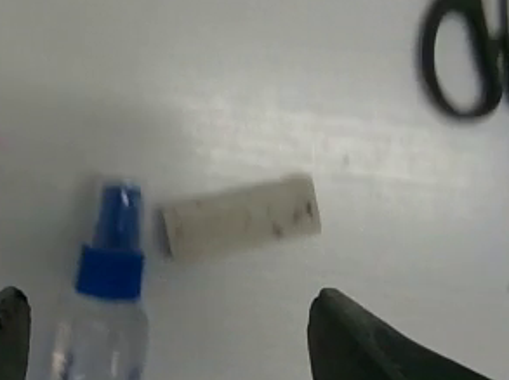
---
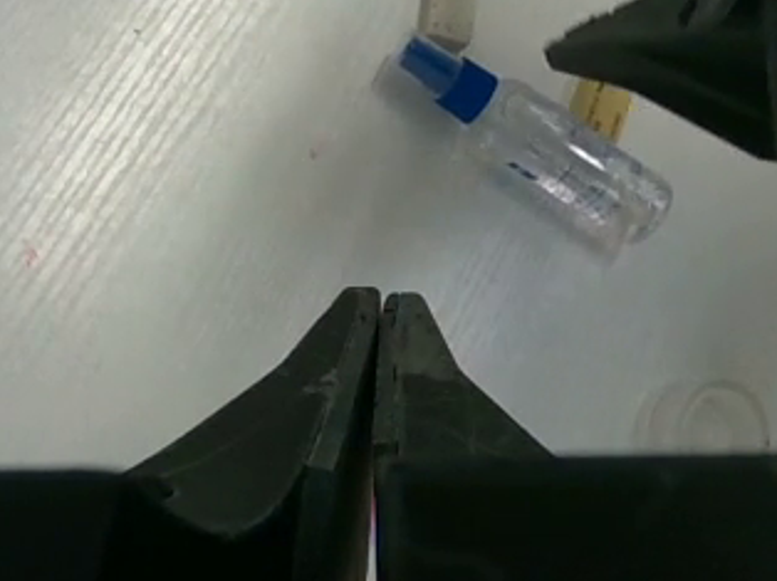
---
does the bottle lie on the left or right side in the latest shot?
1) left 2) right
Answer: 2)
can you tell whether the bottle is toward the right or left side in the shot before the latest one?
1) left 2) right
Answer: 1)
